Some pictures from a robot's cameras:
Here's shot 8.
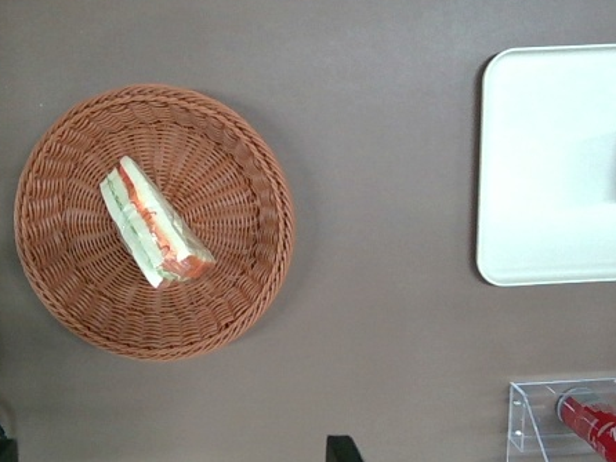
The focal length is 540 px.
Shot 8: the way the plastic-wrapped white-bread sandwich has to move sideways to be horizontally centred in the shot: right.
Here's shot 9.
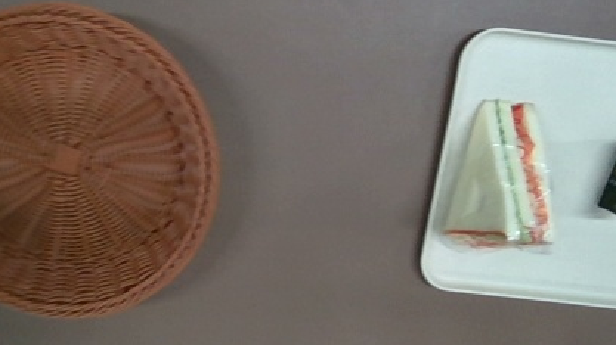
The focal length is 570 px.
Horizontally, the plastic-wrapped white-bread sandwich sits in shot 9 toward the right.
